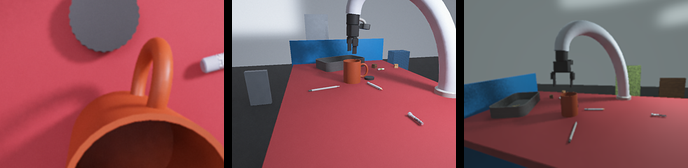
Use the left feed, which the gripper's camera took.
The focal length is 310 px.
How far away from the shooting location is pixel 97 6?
223 millimetres

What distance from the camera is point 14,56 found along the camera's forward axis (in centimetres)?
23.1

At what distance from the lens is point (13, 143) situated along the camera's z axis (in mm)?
236

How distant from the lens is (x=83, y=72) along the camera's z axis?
236mm

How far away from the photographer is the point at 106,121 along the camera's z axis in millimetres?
146

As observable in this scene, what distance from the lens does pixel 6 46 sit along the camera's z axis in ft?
0.754

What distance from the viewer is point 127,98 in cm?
19.2

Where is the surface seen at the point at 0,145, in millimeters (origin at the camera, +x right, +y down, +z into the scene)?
(-88, 48, 235)

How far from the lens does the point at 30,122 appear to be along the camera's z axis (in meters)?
0.236

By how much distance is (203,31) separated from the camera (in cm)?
24.2
